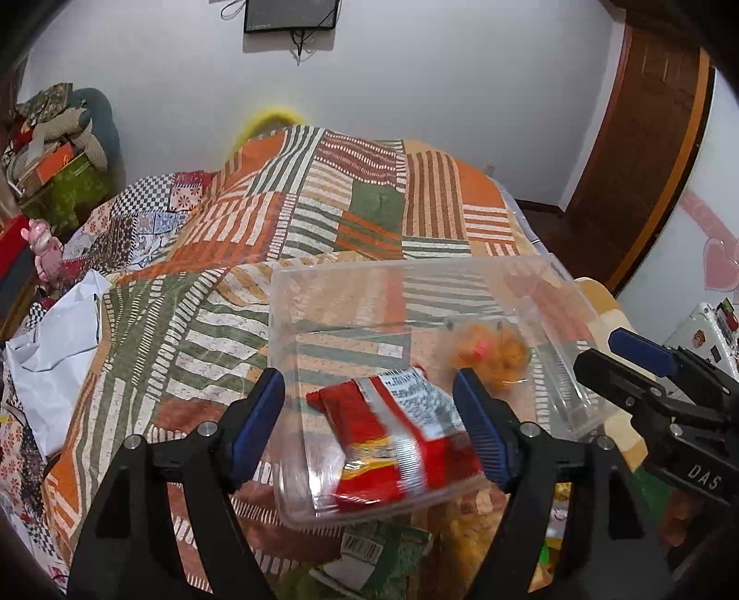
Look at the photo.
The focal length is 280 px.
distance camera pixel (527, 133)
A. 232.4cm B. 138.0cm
B
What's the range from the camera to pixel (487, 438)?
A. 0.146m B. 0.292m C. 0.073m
C
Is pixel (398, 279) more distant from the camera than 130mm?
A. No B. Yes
B
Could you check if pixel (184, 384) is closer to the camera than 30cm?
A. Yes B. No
A
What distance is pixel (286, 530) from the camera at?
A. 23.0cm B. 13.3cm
B
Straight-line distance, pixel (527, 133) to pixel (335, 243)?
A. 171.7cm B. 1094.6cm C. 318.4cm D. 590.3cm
A
